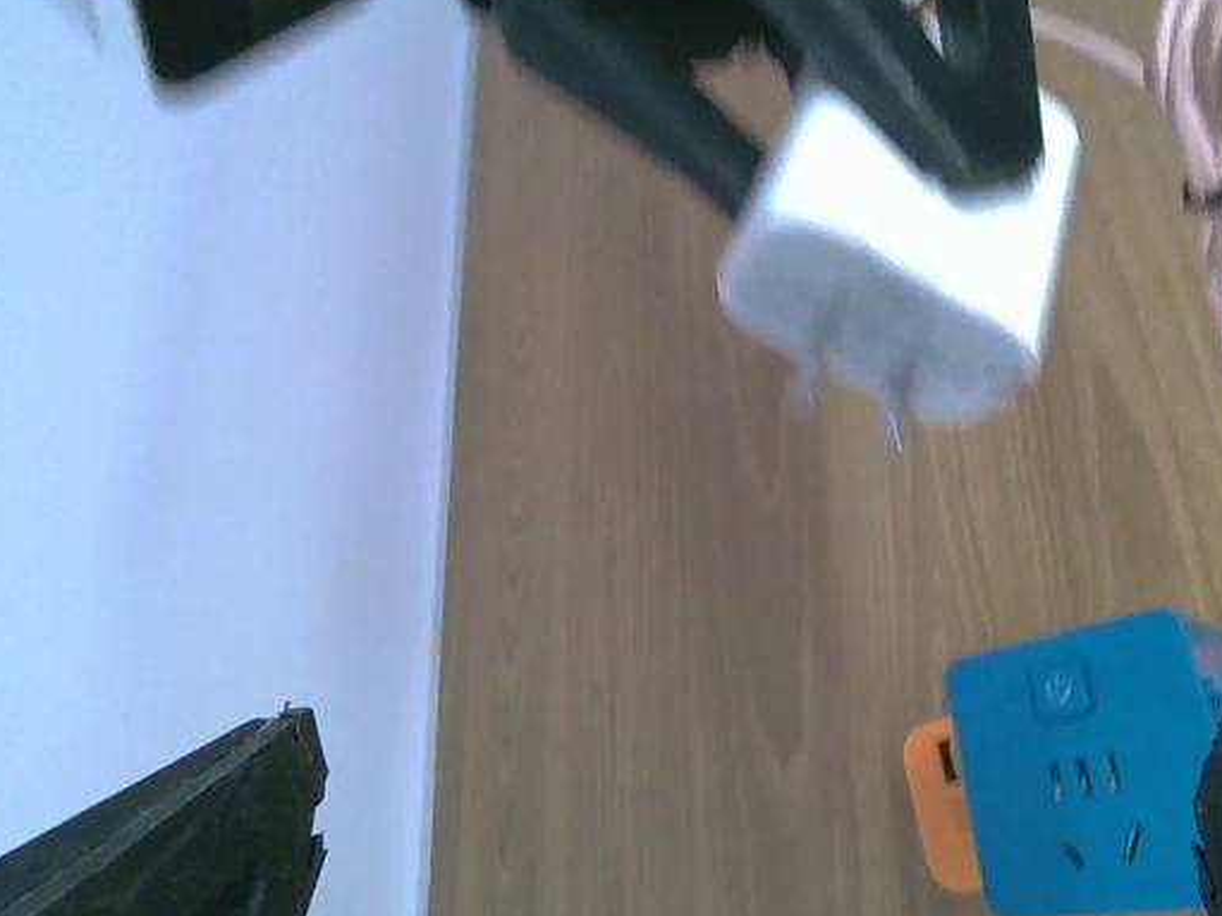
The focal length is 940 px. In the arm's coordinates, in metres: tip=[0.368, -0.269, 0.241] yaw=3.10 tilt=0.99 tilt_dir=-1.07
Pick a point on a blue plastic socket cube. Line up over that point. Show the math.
Blue plastic socket cube: pixel (1082, 730)
Spot straight below the gripper: (1159, 767)
Offset right in the image ≈ -0.015 m
Offset up in the image ≈ 0.007 m
Image right, in the arm's axes = (cos(yaw), sin(yaw)) = (cos(3.10), sin(3.10)) = (-0.999, 0.042)
Image up, in the arm's axes = (-sin(yaw), cos(yaw)) = (-0.042, -0.999)
Move = offset right × image right + offset up × image up = -0.015 × (-0.999, 0.042) + 0.007 × (-0.042, -0.999) = (0.015, -0.008) m
New position = tip + move = (0.368, -0.269) + (0.015, -0.008) = (0.383, -0.277) m
Distance to move = √(0.015² + (-0.008)²) = 0.017 m
Lined up to begin with (within 0.02 m)? 0.017 < 0.02, so yes
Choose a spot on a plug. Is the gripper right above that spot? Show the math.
Plug: pixel (902, 288)
Spot straight below the gripper: (1159, 767)
Offset right in the image ≈ 0.014 m (measured parallel to the ground, though from here the point appears left of the landing spot)
Offset up in the image ≈ 0.057 m
Image right, in the arm's axes = (cos(yaw), sin(yaw)) = (cos(3.10), sin(3.10)) = (-0.999, 0.042)
Image up, in the arm's axes = (-sin(yaw), cos(yaw)) = (-0.042, -0.999)
Move = offset right × image right + offset up × image up = 0.014 × (-0.999, 0.042) + 0.057 × (-0.042, -0.999) = (-0.016, -0.056) m
New position = tip + move = (0.368, -0.269) + (-0.016, -0.056) = (0.352, -0.325) m
Distance to move = √((-0.016)² + (-0.056)²) = 0.058 m
Lined up (within 0.02 m)? 0.058 ≥ 0.02, so no
